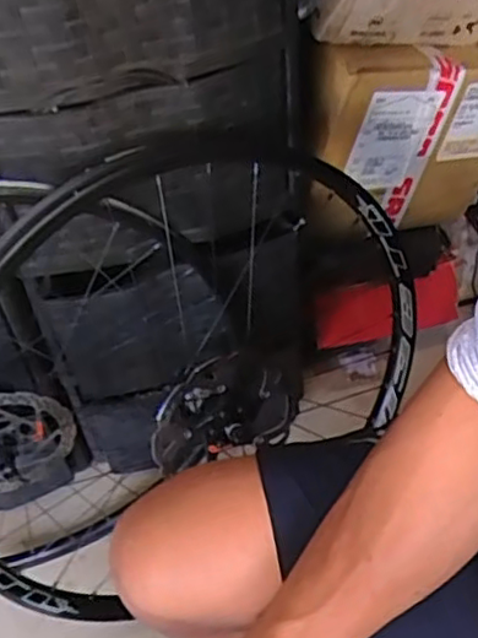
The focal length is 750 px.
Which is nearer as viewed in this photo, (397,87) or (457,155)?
(397,87)

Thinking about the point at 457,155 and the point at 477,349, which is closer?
the point at 477,349

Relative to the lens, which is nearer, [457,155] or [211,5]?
[211,5]

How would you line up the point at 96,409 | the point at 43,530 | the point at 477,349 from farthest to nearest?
the point at 43,530
the point at 96,409
the point at 477,349

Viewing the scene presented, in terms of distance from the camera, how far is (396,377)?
99.2 centimetres

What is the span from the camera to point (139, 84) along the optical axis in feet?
2.338

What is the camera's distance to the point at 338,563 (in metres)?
0.427

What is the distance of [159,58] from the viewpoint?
2.296 feet

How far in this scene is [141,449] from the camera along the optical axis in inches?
40.55

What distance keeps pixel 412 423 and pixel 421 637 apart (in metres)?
0.184

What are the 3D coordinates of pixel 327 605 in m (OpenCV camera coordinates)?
(0.052, 0.165, 0.424)

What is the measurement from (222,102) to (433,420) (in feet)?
1.462

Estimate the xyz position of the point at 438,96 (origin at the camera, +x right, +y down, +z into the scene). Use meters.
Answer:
(0.238, -0.264, 0.883)

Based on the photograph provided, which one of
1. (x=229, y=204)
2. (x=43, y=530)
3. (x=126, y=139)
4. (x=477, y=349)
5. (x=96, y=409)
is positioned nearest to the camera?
(x=477, y=349)

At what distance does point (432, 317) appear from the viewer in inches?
45.74

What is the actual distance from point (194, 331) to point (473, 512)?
552 millimetres

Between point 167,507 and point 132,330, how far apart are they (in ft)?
1.305

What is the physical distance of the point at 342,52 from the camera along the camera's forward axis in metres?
0.842

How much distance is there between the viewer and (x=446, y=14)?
849 millimetres

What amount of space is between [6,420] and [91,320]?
0.448 ft

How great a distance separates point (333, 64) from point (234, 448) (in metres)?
0.443

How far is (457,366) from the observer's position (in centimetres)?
40.7

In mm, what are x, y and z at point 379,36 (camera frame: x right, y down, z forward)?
(160, -319, 847)
